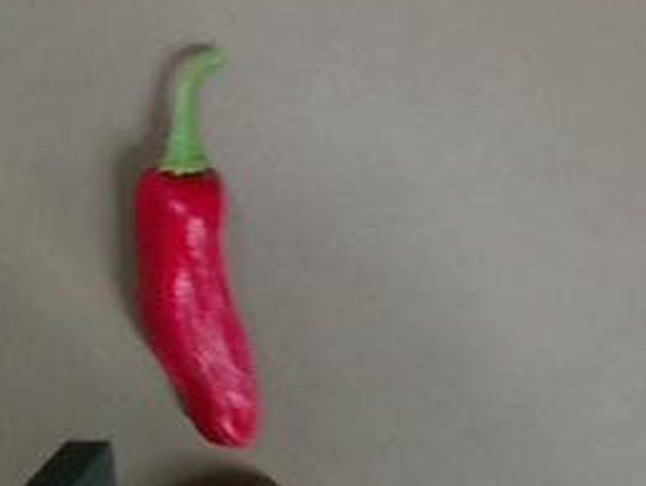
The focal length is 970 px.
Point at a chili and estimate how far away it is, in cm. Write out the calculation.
Location: (196, 299)
Endpoints: (171, 90), (204, 434)
Apparent size = sqrt((204 - 171)^2 + (434 - 90)^2) = 346 px
Actual size: about 14.8 cm
Distance = focal length * actual size / apparent size = 970 * 14.8 / 346 = 41.5 cm
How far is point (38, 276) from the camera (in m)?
0.395
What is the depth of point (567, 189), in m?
0.481
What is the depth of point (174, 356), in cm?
39.4
